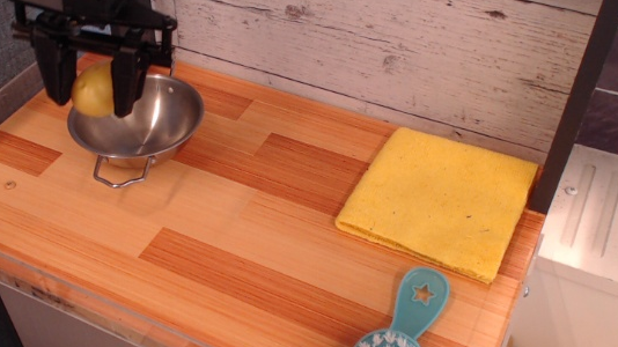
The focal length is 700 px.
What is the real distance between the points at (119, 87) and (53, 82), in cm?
4.3
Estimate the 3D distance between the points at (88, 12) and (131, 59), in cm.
3.6
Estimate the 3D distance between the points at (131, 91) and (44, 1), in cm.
7.2
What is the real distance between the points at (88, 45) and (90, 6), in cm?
3.0
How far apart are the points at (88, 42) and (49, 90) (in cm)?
4.3
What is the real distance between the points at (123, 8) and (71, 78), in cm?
6.6
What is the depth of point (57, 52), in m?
0.428
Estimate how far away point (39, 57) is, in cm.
42.8
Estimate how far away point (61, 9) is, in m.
0.411
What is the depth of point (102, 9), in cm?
40.5
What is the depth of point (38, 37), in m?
0.420
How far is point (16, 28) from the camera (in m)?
0.429
